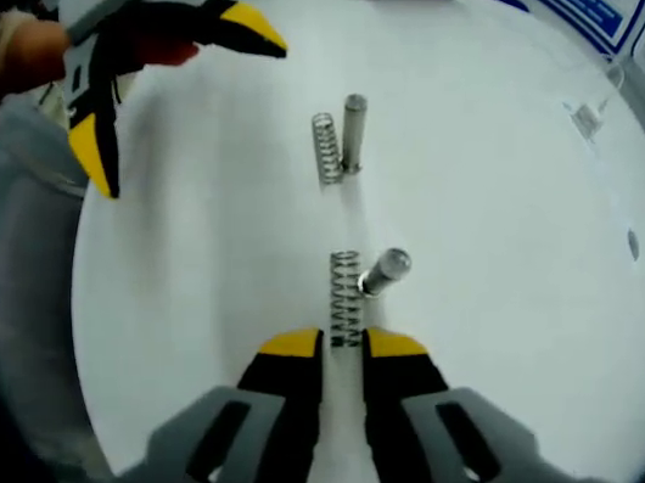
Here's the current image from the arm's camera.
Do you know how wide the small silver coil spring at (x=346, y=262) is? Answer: 1.6cm
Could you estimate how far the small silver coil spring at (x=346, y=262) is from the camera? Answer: 14.3cm
